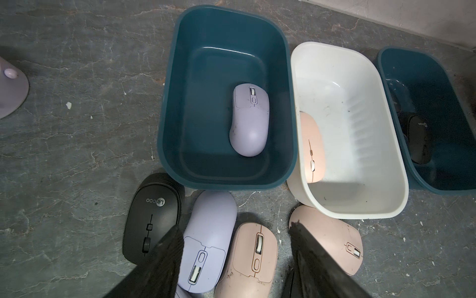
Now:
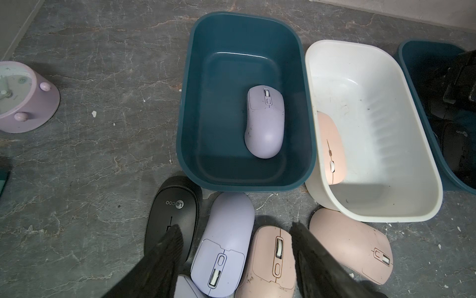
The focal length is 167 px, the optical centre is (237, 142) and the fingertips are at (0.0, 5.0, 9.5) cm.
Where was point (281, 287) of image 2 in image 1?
[259, 281]
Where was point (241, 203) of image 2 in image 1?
[224, 200]
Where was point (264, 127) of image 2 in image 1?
[249, 125]
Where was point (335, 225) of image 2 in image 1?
[313, 221]
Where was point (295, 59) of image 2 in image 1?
[281, 59]
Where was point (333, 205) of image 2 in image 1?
[311, 203]
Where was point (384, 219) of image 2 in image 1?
[358, 216]
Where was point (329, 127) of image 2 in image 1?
[311, 127]
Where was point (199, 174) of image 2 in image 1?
[182, 172]
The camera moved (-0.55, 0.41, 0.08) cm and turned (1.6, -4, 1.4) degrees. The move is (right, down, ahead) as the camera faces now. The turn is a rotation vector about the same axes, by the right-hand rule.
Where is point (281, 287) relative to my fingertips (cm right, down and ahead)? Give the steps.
Match in image 1: (259, 281)
Lens distortion: small
Without the rotation = (259, 281) rotated by (-1.6, 4, -1.4) degrees = (275, 290)
Disparity in x = 275 − 281 = -6 px, too small to triangulate
Estimated depth ≈ 17.9 cm
Right of the camera ≈ 4.7 cm
Down from the camera ≈ 14.6 cm
From the fingertips = (right, down, depth) − fingertips = (4.7, 14.6, 17.9) − (0.0, 5.0, 9.5) = (4.7, 9.6, 8.4) cm
Would closing now pinch that exact spot? no
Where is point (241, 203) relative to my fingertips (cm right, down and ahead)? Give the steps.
Match in image 1: (224, 200)
Lens distortion: small
Without the rotation = (224, 200) rotated by (-1.6, 4, -1.4) degrees = (237, 205)
Disparity in x = 237 − 241 = -4 px, too small to triangulate
Estimated depth ≈ 21.6 cm
Right of the camera ≈ 0.5 cm
Down from the camera ≈ 7.4 cm
From the fingertips = (right, down, depth) − fingertips = (0.5, 7.4, 21.6) − (0.0, 5.0, 9.5) = (0.5, 2.4, 12.1) cm
Would closing now pinch that exact spot? no
